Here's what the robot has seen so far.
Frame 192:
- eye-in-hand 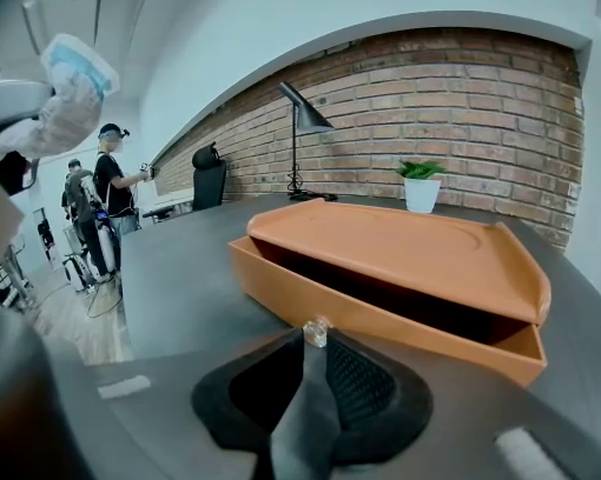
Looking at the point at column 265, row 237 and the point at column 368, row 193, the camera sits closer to the point at column 265, row 237.
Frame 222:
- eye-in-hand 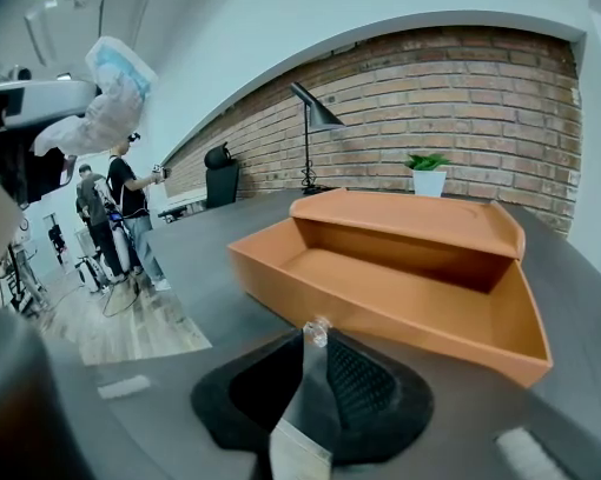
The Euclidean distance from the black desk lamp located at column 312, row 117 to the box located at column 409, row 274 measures 74.0 centimetres.
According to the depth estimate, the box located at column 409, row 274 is 17.7 centimetres from the camera.
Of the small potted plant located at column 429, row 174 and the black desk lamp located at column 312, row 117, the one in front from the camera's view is the small potted plant.
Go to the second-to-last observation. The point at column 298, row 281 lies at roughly 12.2 centimetres from the camera.
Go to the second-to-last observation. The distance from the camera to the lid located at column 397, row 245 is 12.8 centimetres.
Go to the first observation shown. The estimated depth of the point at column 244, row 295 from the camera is 20.3 centimetres.
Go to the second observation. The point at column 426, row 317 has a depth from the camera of 12.6 centimetres.
